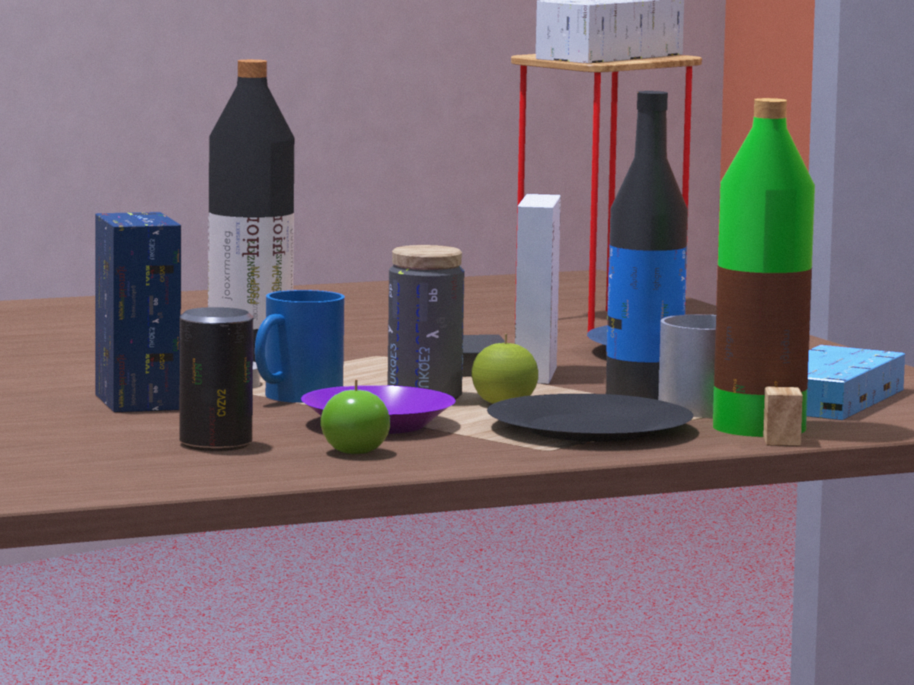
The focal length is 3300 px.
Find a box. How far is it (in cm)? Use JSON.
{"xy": [538, 280], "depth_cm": 330.5}
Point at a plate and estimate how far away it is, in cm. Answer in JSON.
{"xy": [589, 415], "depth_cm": 314.1}
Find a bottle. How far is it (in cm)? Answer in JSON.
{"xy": [250, 198], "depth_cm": 335.8}
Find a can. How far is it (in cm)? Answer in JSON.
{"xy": [216, 378], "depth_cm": 295.4}
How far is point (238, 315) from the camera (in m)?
2.96
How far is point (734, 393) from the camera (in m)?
3.08
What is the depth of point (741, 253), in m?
3.06
